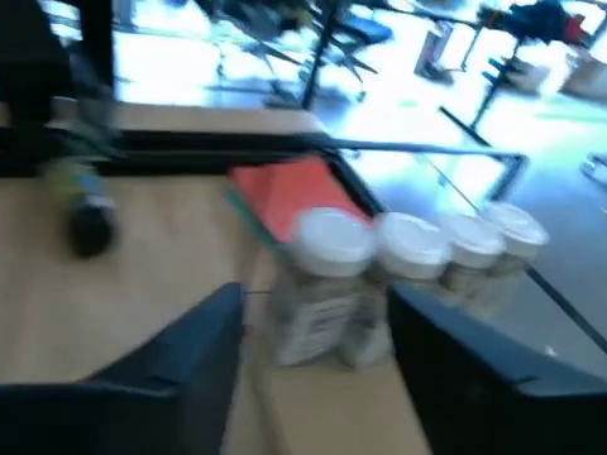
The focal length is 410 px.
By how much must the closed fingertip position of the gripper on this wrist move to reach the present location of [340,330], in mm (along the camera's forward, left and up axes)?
(159, -20, -48)

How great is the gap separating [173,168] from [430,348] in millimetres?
452

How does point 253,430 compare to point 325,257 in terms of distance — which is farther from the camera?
point 253,430

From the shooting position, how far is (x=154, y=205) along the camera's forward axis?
438 millimetres

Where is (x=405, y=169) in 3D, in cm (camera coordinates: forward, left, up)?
(229.7, -55.8, 31.7)

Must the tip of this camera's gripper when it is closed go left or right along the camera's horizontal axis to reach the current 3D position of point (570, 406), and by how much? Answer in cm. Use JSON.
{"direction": "right", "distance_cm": 2.7}

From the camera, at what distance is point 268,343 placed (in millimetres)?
286

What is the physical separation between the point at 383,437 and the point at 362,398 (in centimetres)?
2.7

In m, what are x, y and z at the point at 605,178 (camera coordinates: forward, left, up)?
(3.016, -2.140, 0.346)

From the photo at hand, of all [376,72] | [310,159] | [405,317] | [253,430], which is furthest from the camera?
[376,72]

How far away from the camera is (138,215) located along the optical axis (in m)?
0.419

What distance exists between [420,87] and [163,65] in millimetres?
2105

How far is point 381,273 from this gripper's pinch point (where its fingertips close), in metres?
0.137

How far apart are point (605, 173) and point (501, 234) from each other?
351.6cm

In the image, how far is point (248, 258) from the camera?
0.411 metres

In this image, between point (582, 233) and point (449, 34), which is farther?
point (449, 34)

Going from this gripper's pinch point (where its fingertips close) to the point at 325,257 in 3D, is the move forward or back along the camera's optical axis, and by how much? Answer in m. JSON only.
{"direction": "forward", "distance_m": 0.108}

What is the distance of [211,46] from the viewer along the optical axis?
3.082m

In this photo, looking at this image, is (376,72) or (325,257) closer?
(325,257)

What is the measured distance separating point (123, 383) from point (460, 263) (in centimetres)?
23.6

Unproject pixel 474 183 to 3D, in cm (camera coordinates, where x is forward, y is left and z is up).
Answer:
(232.6, -94.8, 24.2)

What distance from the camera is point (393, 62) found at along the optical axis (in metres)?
3.592

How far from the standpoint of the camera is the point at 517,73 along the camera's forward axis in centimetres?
379.0

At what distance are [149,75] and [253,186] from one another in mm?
2370

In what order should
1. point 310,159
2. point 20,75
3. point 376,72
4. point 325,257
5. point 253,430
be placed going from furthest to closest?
point 376,72
point 310,159
point 20,75
point 253,430
point 325,257

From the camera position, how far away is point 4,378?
0.264 meters

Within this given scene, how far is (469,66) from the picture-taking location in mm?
3673
